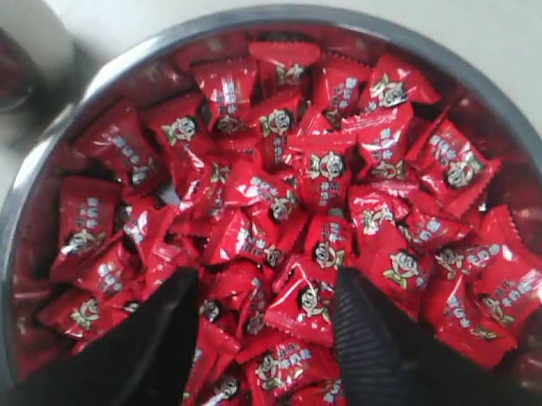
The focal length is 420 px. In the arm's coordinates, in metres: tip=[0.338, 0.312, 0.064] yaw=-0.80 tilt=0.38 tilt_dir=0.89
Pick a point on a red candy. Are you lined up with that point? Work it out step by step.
Red candy: pixel (283, 61)
Spot straight below the gripper: (272, 262)
Gap right in the picture ≈ 0.004 m
Gap up in the picture ≈ 0.086 m
Picture right, in the arm's axes = (cos(yaw), sin(yaw)) = (cos(-0.80), sin(-0.80)) = (0.697, -0.717)
Picture up, in the arm's axes = (-sin(yaw), cos(yaw)) = (0.717, 0.697)
Move = gap right × picture right + gap up × picture up = 0.004 × (0.697, -0.717) + 0.086 × (0.717, 0.697) = (0.064, 0.057) m
Target = tip + move = (0.338, 0.312) + (0.064, 0.057) = (0.402, 0.369) m
Distance to move = √(0.064² + 0.057²) = 0.086 m
Lined up (within 0.02 m)? 0.086 ≥ 0.02, so no
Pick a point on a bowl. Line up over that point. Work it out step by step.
Bowl: pixel (141, 75)
Spot straight below the gripper: (272, 262)
Gap right in the picture ≈ -0.056 m
Gap up in the picture ≈ 0.078 m
Picture right, in the arm's axes = (cos(yaw), sin(yaw)) = (cos(-0.80), sin(-0.80)) = (0.697, -0.717)
Picture up, in the arm's axes = (-sin(yaw), cos(yaw)) = (0.717, 0.697)
Move = gap right × picture right + gap up × picture up = -0.056 × (0.697, -0.717) + 0.078 × (0.717, 0.697) = (0.017, 0.095) m
Target = tip + move = (0.338, 0.312) + (0.017, 0.095) = (0.355, 0.407) m
Distance to move = √(0.017² + 0.095²) = 0.097 m
Lined up before the move (within 0.02 m)? 0.097 ≥ 0.02, so no
